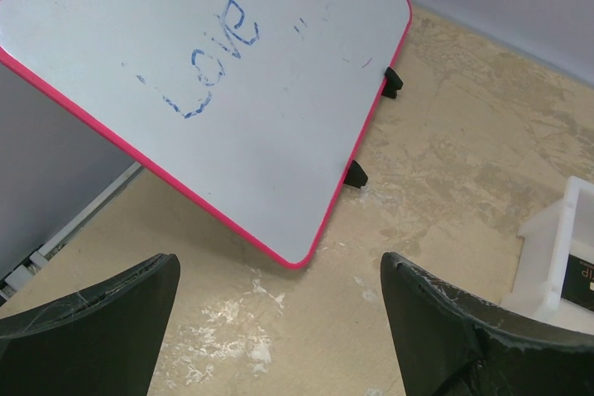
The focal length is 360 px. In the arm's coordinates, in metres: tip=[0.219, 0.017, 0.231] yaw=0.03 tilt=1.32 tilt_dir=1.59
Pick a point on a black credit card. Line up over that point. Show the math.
Black credit card: at (584, 291)
Where the gripper would land: (275, 334)
Error right in the picture ≈ 0.321 m
Error up in the picture ≈ 0.041 m
Picture right, in the arm's axes = (cos(yaw), sin(yaw)) = (cos(0.03), sin(0.03)) = (1.000, 0.030)
Picture up, in the arm's axes = (-sin(yaw), cos(yaw)) = (-0.030, 1.000)
Move = error right · picture right + error up · picture up = 0.321 · (1.000, 0.030) + 0.041 · (-0.030, 1.000) = (0.320, 0.051) m
New position = tip + move = (0.219, 0.017) + (0.320, 0.051) = (0.539, 0.068) m
Distance to move = √(0.320² + 0.051²) = 0.324 m
Lined up before moving (within 0.02 m)? 0.324 ≥ 0.02, so no
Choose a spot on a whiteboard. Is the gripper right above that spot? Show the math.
Whiteboard: at (226, 87)
Where the gripper would land: (275, 334)
Error right in the picture ≈ -0.045 m
Error up in the picture ≈ 0.171 m
Picture right, in the arm's axes = (cos(yaw), sin(yaw)) = (cos(0.03), sin(0.03)) = (1.000, 0.030)
Picture up, in the arm's axes = (-sin(yaw), cos(yaw)) = (-0.030, 1.000)
Move = error right · picture right + error up · picture up = -0.045 · (1.000, 0.030) + 0.171 · (-0.030, 1.000) = (-0.050, 0.170) m
New position = tip + move = (0.219, 0.017) + (-0.050, 0.170) = (0.169, 0.187) m
Distance to move = √((-0.050)² + 0.170²) = 0.177 m
Lined up (within 0.02 m)? 0.177 ≥ 0.02, so no
